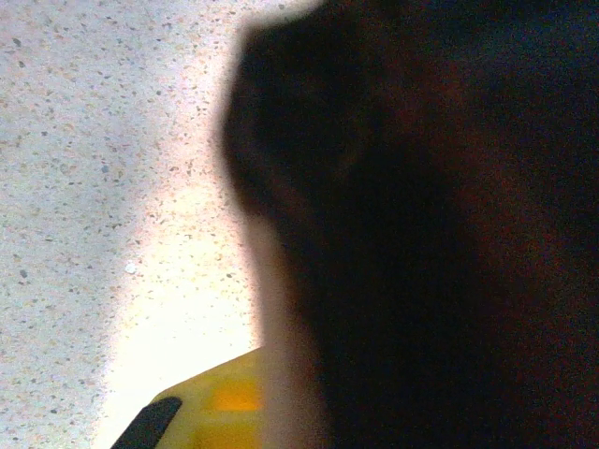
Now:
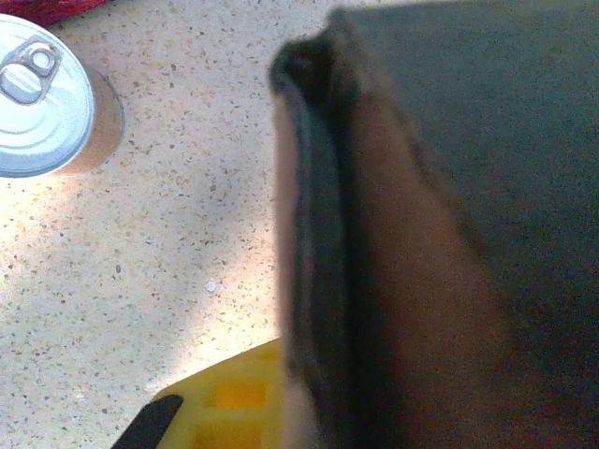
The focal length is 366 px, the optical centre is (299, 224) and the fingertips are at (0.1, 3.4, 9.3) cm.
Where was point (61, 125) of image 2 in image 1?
out of view
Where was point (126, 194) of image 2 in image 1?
[7, 194]
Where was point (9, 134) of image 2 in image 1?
out of view
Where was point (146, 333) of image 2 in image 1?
[75, 329]
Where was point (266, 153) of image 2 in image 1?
[153, 122]
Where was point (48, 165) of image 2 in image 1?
out of view
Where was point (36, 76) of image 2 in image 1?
out of view
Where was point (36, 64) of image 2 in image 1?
out of view
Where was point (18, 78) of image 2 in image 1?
out of view
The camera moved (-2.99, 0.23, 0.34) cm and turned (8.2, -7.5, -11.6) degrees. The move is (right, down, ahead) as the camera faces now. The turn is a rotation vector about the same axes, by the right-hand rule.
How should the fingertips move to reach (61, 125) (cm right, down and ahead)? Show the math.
Same point in image 1: out of view, so can't triangulate
Depth by eye ≈ 17.7 cm
Right of the camera ≈ -11.7 cm
Down from the camera ≈ -4.8 cm
Offset = (right, down, depth) − fingertips = (-11.7, -4.8, 17.7) − (0.1, 3.4, 9.3) = (-11.8, -8.2, 8.4) cm
Between the fingers? no
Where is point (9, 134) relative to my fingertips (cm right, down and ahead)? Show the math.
Same point in image 1: out of view, so can't triangulate
Depth by eye ≈ 17.3 cm
Right of the camera ≈ -13.9 cm
Down from the camera ≈ -4.3 cm
Offset = (right, down, depth) − fingertips = (-13.9, -4.3, 17.3) − (0.1, 3.4, 9.3) = (-14.0, -7.7, 8.0) cm
Between the fingers? no
